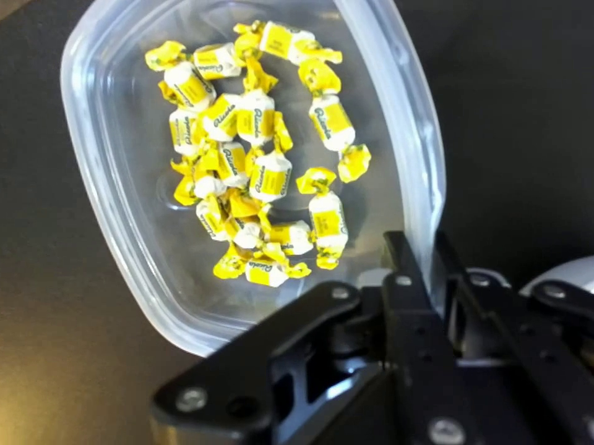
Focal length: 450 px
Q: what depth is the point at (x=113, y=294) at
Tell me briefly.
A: 292 mm from the camera.
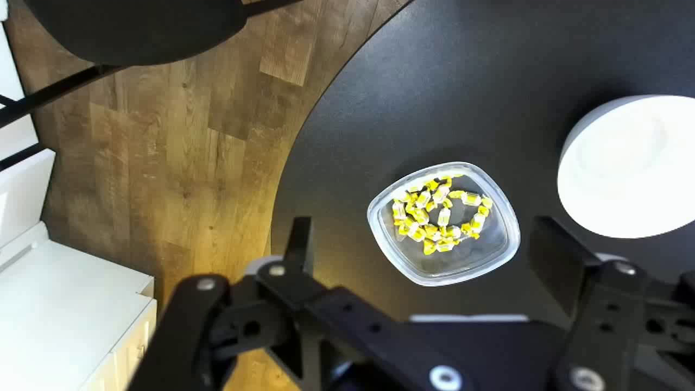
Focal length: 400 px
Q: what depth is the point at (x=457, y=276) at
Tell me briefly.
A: 565 mm from the camera.
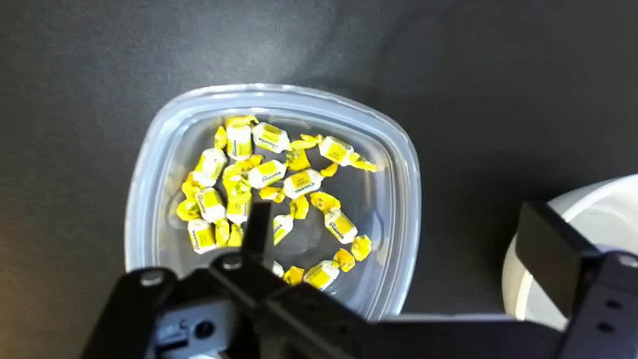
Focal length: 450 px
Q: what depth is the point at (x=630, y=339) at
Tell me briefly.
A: 82 mm from the camera.
